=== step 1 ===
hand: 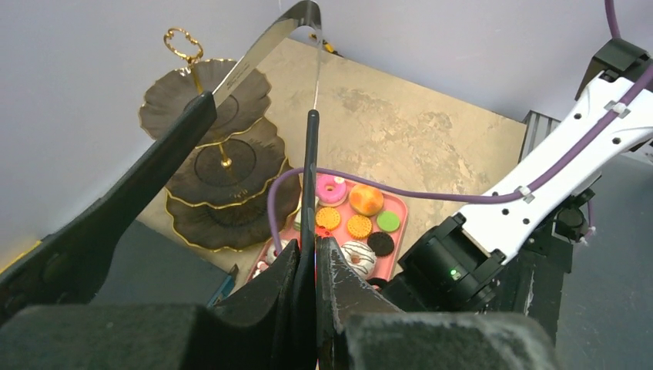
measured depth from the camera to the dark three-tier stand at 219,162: 54.5 cm
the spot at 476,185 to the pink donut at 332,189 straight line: 30.5 cm
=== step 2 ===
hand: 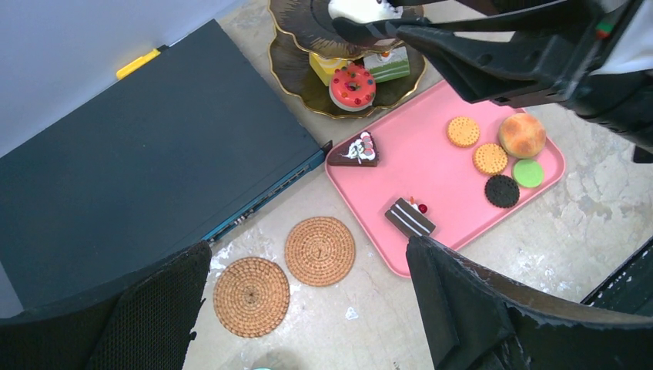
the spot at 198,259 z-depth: 13.2 cm
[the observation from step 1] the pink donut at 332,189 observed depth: 64.1 cm
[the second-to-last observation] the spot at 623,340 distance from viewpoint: 52.2 cm
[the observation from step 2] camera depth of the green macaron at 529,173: 47.7 cm
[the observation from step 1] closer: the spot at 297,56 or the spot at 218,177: the spot at 218,177
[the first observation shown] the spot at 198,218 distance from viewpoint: 59.9 cm
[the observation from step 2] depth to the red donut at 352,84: 47.7 cm
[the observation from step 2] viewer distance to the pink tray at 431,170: 49.1 cm
